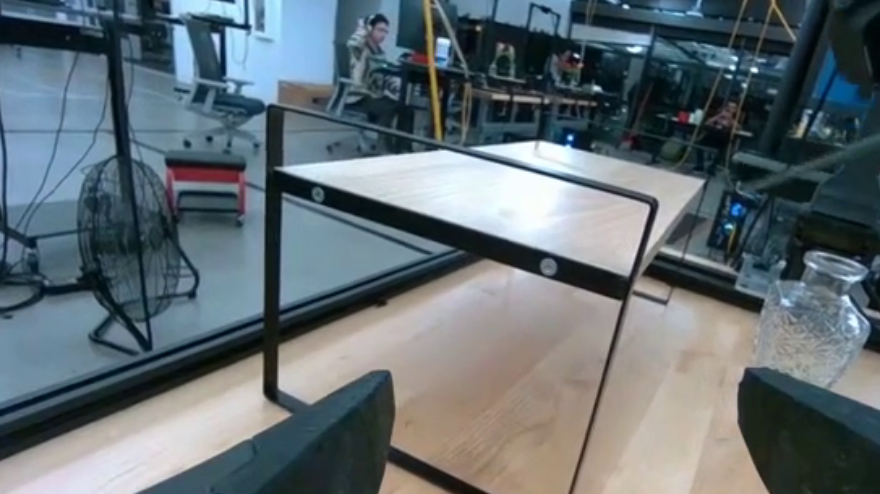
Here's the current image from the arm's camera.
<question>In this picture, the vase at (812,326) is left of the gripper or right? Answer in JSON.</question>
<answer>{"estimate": "right"}</answer>
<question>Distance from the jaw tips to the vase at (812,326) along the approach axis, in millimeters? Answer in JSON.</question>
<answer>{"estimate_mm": 256}</answer>
